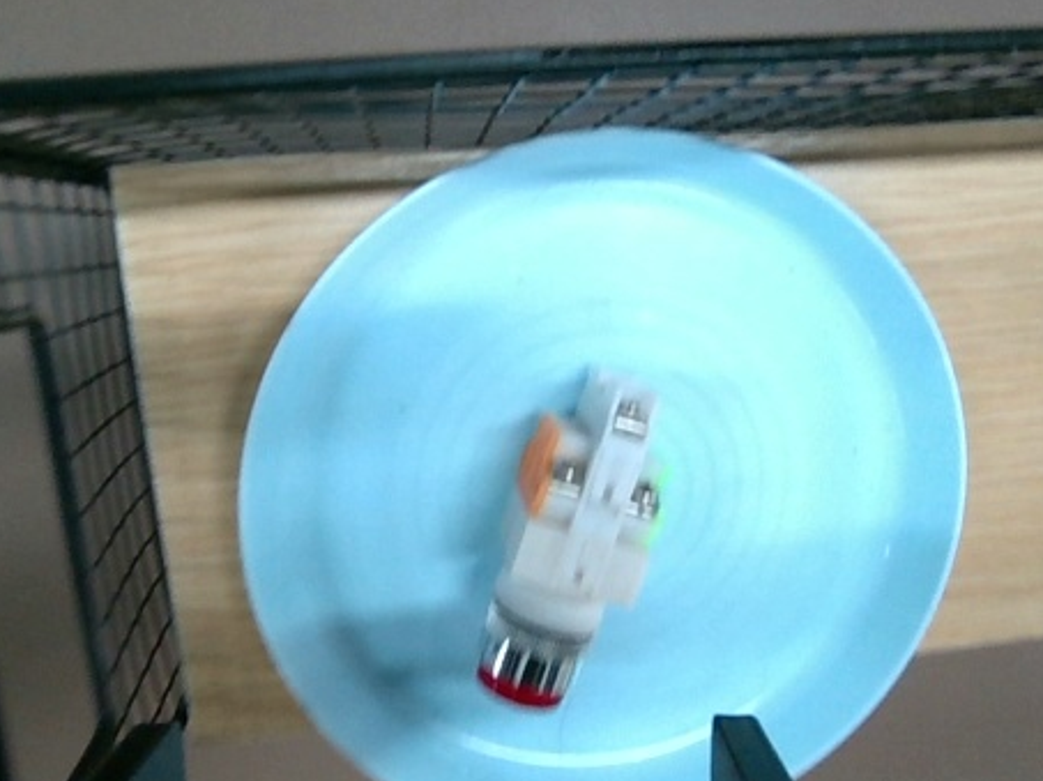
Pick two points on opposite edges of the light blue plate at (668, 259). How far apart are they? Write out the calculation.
True span ≈ 18.6 cm
Edges: (271, 653), (931, 315)
Span in the image = √((931 - 271)² + (653 - 315)²) = 742 px
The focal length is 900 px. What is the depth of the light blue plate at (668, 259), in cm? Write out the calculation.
Depth = focal length · true span / span in the image = 900 · 18.6 / 742 = 22.6 cm
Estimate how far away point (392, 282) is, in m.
0.217
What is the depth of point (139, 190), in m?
0.214
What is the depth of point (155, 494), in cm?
23.8
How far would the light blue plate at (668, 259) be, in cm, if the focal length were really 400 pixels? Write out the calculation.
Depth = focal length · true span / span in the image = 400 · 18.6 / 742 = 10.0 cm
